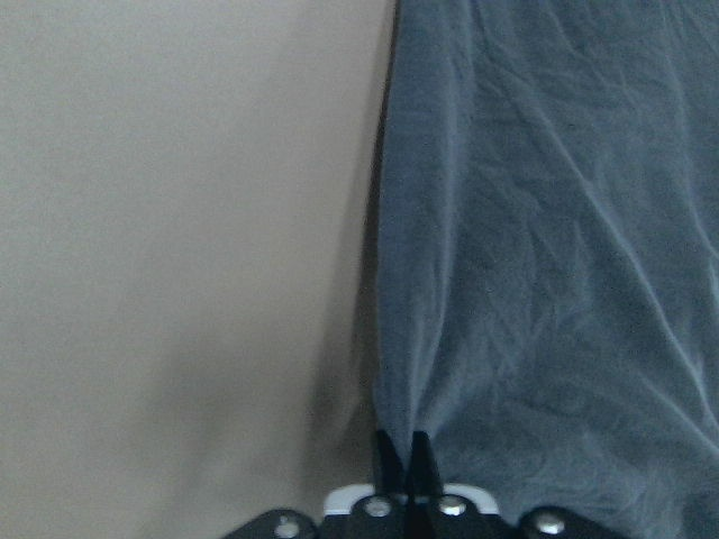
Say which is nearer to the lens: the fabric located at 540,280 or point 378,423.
point 378,423
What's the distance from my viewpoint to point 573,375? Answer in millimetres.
214 mm
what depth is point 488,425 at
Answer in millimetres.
192 mm
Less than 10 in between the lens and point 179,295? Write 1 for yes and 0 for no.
1
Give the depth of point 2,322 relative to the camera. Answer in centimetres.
13.3 cm
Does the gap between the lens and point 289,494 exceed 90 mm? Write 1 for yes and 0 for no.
1
